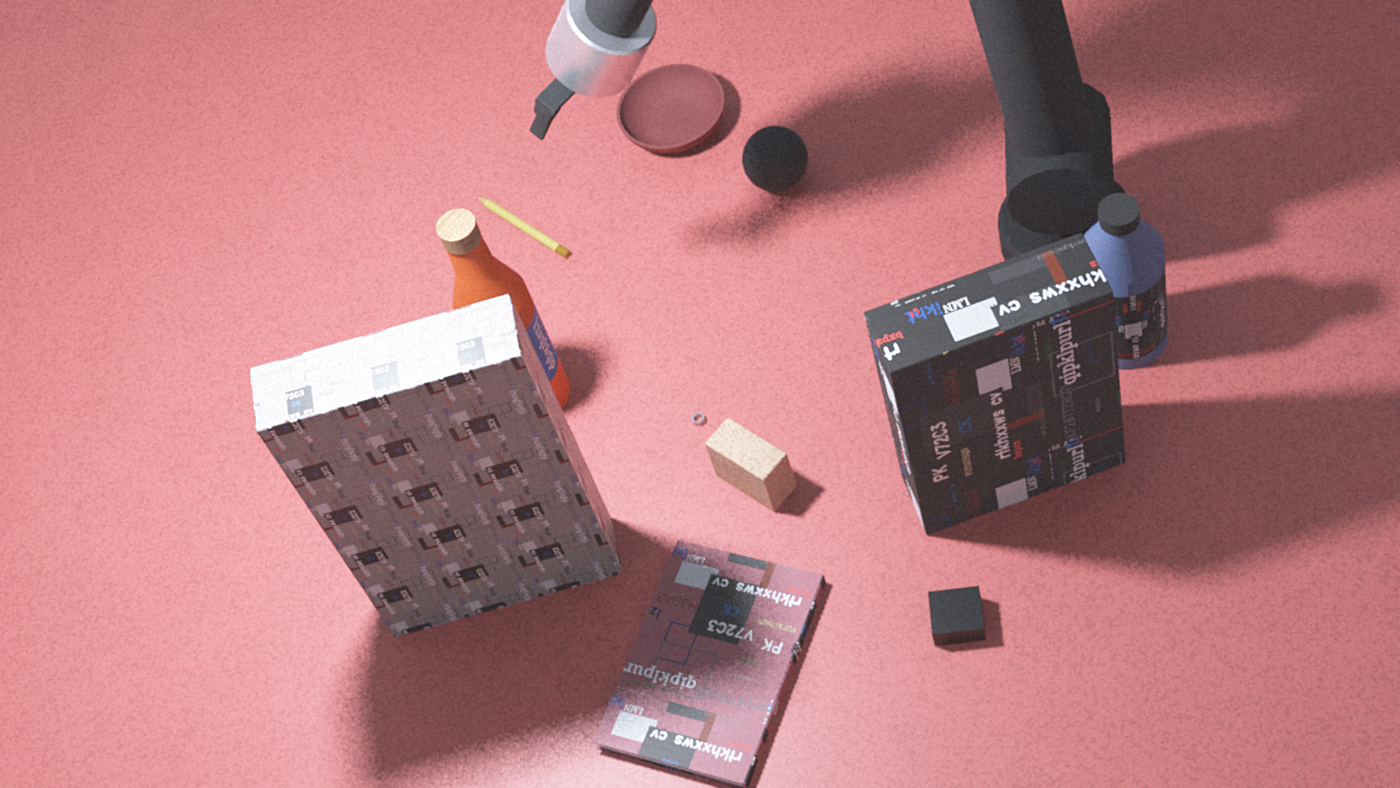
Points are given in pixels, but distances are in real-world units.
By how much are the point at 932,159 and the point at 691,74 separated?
0.777 ft

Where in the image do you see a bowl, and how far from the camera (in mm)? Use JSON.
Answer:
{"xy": [670, 108], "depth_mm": 1970}

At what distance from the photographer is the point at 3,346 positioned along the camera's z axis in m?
1.975

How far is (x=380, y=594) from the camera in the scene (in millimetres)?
1672

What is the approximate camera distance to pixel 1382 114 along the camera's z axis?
181.8 cm

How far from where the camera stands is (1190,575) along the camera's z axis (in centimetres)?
162.2

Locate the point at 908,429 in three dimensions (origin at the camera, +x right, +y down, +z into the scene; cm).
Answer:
(14.8, 2.5, 156.2)

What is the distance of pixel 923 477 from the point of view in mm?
1617

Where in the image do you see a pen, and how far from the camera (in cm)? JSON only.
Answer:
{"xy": [525, 227], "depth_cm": 192.2}

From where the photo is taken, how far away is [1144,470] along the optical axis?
1.678m

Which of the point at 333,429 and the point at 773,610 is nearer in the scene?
the point at 333,429

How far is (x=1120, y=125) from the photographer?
73.42 inches

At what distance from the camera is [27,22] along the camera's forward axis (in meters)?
2.208

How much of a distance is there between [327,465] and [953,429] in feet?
1.453

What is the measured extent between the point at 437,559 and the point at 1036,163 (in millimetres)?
542

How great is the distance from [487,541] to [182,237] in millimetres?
541

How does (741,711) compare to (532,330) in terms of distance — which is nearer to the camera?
(741,711)

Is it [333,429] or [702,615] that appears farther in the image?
[702,615]

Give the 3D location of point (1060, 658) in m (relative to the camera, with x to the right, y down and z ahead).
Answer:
(0.262, 0.193, 1.606)
